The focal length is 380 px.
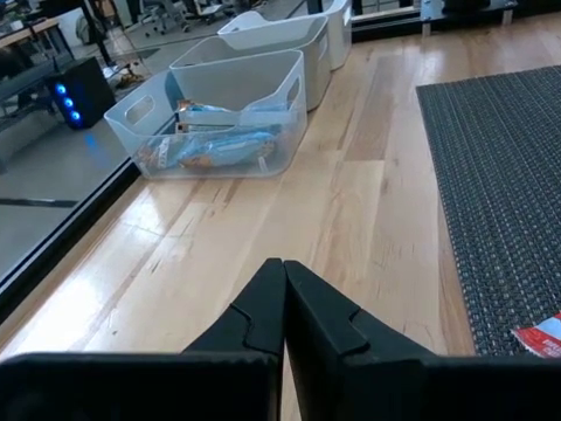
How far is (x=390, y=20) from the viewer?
2.176 ft

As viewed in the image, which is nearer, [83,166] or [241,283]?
[241,283]

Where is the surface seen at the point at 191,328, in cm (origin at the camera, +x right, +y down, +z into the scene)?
(-6.1, 8.0, 25.2)

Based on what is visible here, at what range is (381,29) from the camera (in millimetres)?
644

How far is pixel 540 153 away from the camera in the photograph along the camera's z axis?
32.2 centimetres

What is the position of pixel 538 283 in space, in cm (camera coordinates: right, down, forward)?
(15.0, 4.3, 23.0)

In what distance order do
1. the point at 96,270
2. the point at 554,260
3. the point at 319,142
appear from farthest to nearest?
the point at 319,142 → the point at 96,270 → the point at 554,260

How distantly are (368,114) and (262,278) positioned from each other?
39.0 cm

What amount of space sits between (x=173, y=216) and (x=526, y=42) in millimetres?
495

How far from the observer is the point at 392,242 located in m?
0.28

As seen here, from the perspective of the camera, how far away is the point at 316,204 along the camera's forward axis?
1.089 feet

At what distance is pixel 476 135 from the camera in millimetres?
364

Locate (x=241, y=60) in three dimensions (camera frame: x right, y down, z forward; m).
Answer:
(-0.047, -0.176, 0.442)

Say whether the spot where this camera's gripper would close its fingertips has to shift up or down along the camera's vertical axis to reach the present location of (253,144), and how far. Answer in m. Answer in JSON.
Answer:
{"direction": "up", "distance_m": 0.086}

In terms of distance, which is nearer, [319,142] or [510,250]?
[510,250]

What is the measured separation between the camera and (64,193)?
7.108 feet

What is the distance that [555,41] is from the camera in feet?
1.60

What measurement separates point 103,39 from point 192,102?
3.56 metres

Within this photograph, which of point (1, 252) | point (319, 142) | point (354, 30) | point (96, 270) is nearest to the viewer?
point (96, 270)

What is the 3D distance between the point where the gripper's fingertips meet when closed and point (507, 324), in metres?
0.16

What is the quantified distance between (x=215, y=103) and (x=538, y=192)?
0.36 metres

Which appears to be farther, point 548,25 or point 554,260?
point 548,25

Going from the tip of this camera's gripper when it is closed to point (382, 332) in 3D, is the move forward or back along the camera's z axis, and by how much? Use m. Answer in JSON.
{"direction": "back", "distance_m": 0.044}

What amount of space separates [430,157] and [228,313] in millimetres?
322

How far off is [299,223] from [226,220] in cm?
7.0

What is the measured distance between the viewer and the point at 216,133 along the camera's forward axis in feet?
1.27

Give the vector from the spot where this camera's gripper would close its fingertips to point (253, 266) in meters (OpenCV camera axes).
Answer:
(-0.024, 0.022, 0.178)
